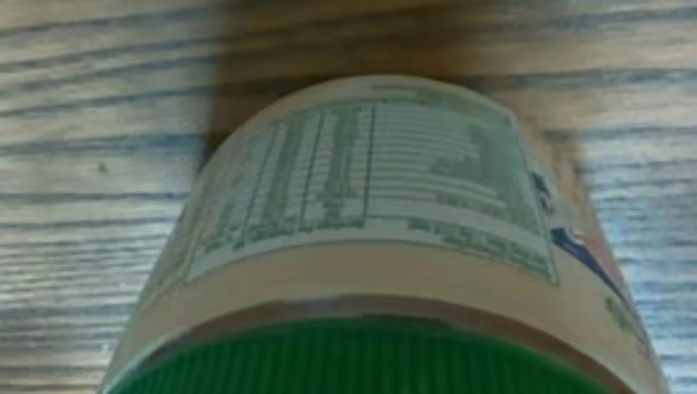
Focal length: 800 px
### Point (x=35, y=285) farther than point (x=434, y=219) by?
A) 4.1 cm
B) 6.5 cm
C) 10.2 cm
D) 16.0 cm
B

### Give me the depth of point (x=583, y=108).
A) 24.3 cm
B) 6.4 cm
C) 12.5 cm
D) 3.3 cm
C

### Point (x=615, y=69) to point (x=328, y=241), how far?
A) 3.3 cm
B) 23.9 cm
C) 6.3 cm
D) 12.3 cm
C

### Give me the range from the camera to point (x=328, y=241).
A) 17.1 cm
B) 36.6 cm
C) 78.3 cm
D) 8.0 cm
D

### How far is point (x=644, y=307) located from point (x=35, y=285)?
A) 11.1 cm
B) 7.3 cm
A

### is the camera less than 5.9 cm away from point (x=646, y=241)
A) Yes
B) No
B

